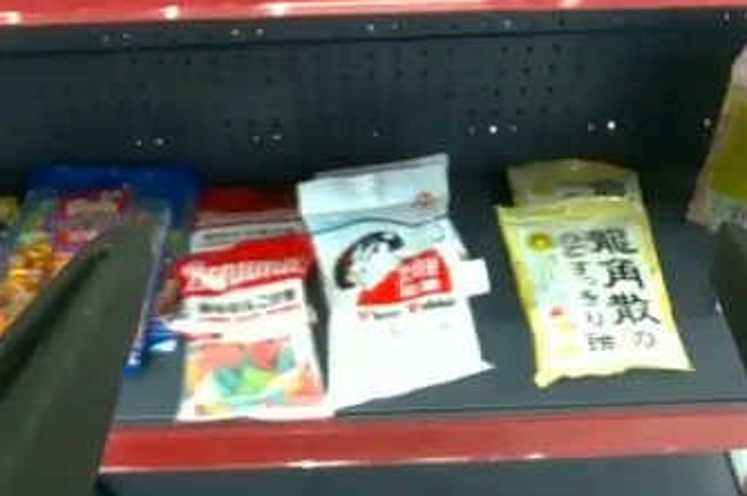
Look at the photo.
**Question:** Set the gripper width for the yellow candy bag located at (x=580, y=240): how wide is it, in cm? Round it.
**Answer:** 13 centimetres

